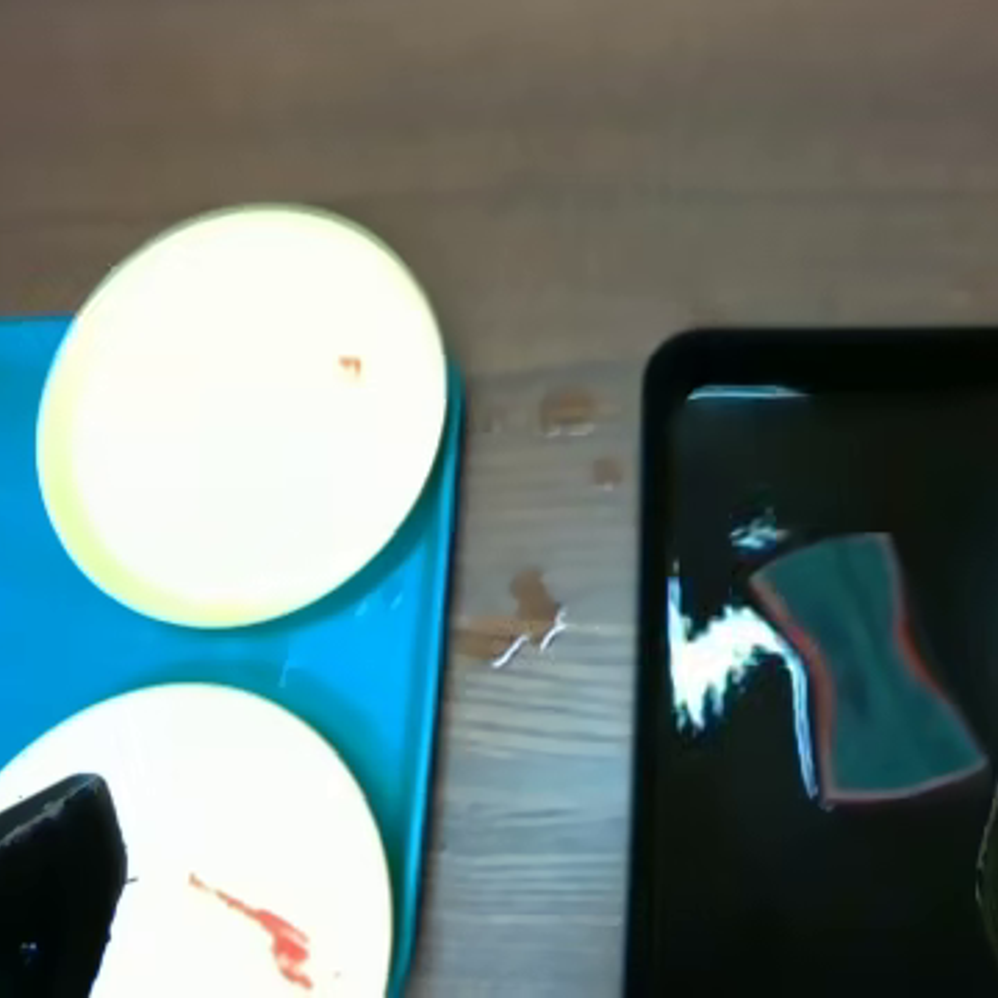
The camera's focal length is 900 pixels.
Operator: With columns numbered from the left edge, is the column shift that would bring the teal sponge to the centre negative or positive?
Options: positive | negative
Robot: negative
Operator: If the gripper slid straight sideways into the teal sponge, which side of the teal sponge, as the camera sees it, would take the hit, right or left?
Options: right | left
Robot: left
